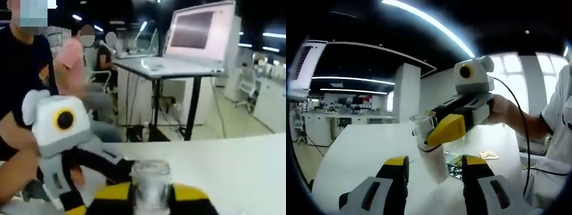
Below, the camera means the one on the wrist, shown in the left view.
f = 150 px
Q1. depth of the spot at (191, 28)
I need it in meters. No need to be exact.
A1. Close to 0.52 meters.

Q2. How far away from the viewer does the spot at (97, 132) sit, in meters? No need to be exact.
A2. It's about 0.75 meters away.

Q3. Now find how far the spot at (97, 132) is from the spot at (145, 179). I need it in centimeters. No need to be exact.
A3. It's about 70 centimeters.

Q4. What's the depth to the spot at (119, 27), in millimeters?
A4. It's roughly 4792 millimeters from the lens.

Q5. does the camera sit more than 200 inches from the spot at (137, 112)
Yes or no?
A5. no

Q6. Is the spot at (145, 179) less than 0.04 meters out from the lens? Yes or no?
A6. no

